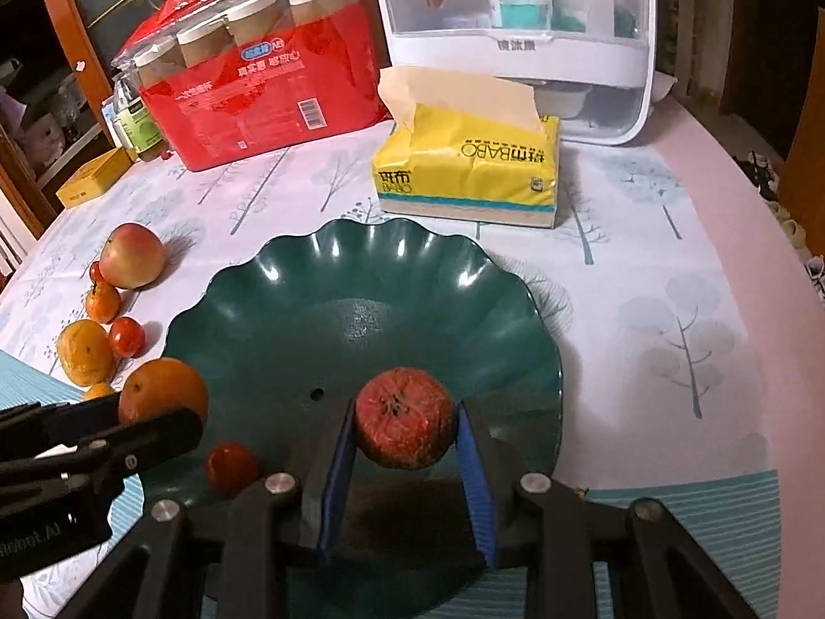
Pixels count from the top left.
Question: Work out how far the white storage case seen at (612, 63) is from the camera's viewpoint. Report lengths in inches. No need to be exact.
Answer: 10 inches

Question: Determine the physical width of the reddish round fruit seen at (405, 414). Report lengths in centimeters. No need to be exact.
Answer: 3 centimeters

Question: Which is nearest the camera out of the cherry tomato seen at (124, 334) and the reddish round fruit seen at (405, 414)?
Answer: the reddish round fruit

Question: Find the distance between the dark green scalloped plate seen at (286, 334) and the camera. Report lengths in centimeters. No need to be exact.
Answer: 24 centimeters

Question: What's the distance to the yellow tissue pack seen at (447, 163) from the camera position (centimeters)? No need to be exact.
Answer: 25 centimeters

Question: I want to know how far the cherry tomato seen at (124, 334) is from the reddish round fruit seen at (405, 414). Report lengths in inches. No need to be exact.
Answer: 10 inches

